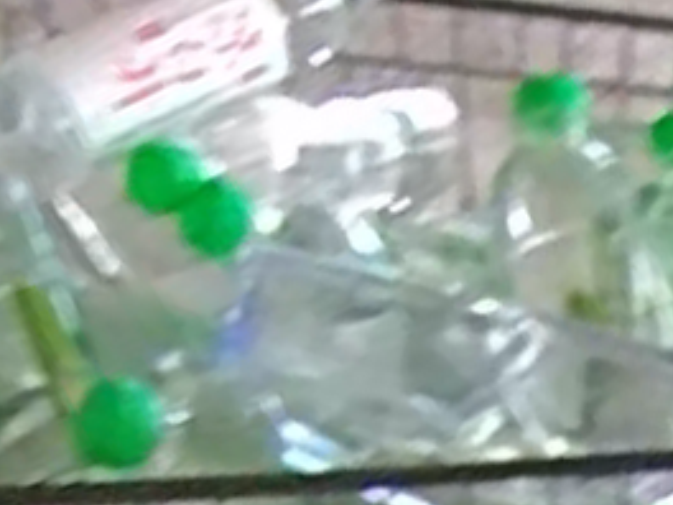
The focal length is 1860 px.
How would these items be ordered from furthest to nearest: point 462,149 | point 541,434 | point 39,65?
point 462,149, point 39,65, point 541,434

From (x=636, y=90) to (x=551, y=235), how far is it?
0.127 metres

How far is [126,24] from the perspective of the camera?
838mm

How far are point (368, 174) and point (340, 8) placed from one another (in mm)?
82

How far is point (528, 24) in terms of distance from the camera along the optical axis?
36.75 inches

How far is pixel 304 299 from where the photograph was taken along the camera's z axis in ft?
2.346

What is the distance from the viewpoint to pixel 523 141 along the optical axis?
81.2 centimetres

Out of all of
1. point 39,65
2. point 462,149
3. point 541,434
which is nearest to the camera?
point 541,434

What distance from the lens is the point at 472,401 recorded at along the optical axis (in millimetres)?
735

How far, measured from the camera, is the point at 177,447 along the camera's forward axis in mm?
645

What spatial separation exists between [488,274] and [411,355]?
109 millimetres

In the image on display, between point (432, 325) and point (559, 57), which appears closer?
point (432, 325)

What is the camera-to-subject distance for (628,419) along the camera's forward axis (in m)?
0.747

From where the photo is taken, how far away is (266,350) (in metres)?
0.716

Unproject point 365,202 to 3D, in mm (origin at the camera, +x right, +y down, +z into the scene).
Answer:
(14, -24, 883)

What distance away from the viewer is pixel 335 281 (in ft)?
2.382

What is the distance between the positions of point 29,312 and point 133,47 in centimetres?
13.8

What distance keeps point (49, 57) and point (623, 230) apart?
0.259 metres

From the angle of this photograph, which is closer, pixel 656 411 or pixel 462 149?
pixel 656 411

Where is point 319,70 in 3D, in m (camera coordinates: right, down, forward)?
(-0.008, -0.086, 0.877)

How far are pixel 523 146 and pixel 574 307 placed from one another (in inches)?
3.41

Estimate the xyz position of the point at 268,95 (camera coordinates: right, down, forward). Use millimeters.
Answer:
(-31, -72, 861)

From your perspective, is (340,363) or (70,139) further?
(70,139)
